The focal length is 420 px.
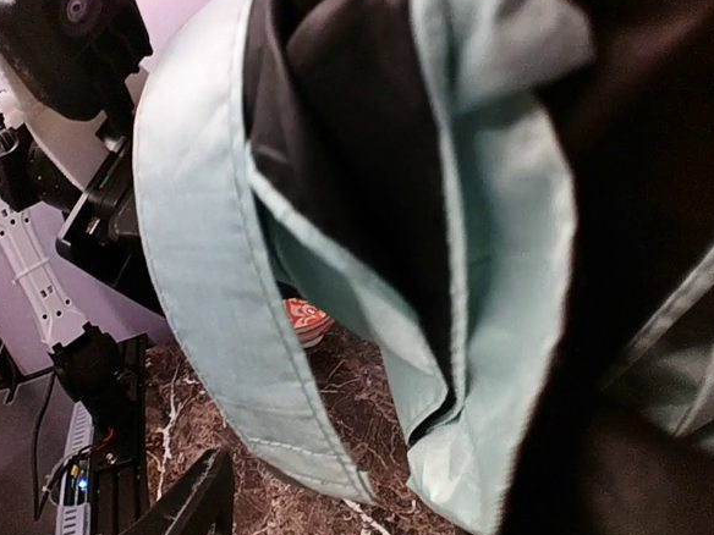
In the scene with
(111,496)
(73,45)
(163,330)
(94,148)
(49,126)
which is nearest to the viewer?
(73,45)

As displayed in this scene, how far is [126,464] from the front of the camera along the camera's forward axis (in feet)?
1.367

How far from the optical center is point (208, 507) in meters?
0.072

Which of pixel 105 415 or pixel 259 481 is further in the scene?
pixel 105 415

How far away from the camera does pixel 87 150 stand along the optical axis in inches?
4.77

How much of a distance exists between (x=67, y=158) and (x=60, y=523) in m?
0.468

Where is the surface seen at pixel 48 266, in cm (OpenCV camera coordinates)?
(-33.9, 0.1, 37.5)

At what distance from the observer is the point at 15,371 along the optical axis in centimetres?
58.0

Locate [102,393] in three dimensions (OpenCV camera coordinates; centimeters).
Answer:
(-32.1, 16.2, 44.6)

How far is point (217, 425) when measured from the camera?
47.4 cm

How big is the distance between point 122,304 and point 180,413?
0.917 ft

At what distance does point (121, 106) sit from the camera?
112 millimetres

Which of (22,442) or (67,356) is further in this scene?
(22,442)

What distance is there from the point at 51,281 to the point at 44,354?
375 mm

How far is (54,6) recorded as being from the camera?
6.5 cm

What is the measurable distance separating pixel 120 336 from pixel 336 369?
1.434ft

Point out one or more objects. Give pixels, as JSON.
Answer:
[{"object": "cup", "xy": [308, 320]}, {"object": "umbrella", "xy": [489, 210]}]

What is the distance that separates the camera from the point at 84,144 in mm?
119
